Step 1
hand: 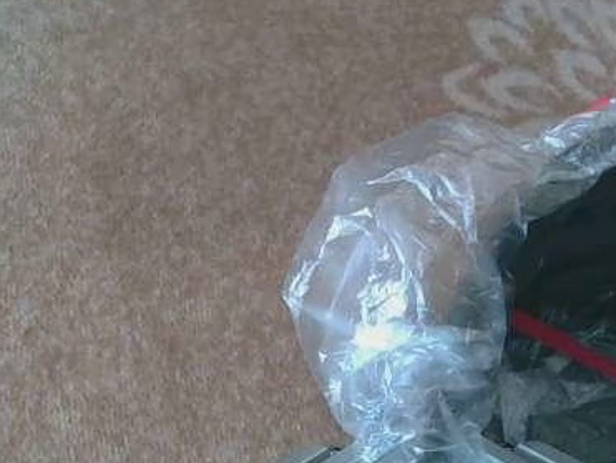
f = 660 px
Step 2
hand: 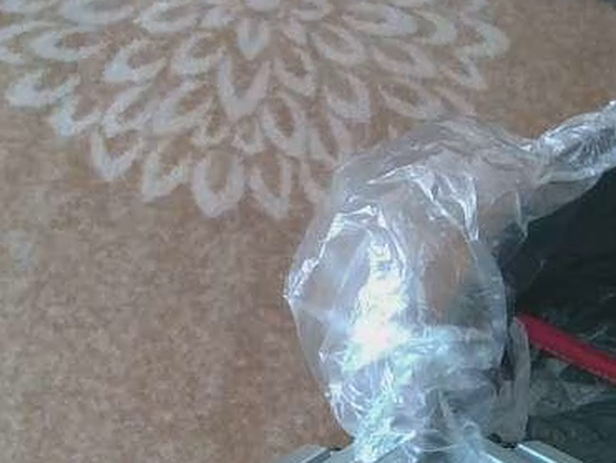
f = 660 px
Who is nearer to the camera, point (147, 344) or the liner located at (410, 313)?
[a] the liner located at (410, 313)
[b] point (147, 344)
[a] the liner located at (410, 313)
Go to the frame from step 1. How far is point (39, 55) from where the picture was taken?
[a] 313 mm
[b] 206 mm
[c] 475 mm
[c] 475 mm
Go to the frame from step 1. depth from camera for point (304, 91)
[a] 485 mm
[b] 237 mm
[a] 485 mm
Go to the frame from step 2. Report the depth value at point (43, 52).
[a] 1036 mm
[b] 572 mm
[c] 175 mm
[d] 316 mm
[b] 572 mm
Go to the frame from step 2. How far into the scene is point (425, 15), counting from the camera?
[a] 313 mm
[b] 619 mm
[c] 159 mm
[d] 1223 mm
[b] 619 mm
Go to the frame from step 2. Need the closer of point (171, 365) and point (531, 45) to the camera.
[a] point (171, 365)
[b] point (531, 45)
[a] point (171, 365)
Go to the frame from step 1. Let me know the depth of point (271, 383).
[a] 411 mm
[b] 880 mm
[a] 411 mm
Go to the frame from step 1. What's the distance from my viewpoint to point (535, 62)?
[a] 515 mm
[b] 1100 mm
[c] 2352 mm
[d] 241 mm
[a] 515 mm
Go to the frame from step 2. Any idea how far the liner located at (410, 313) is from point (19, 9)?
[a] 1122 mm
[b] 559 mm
[b] 559 mm
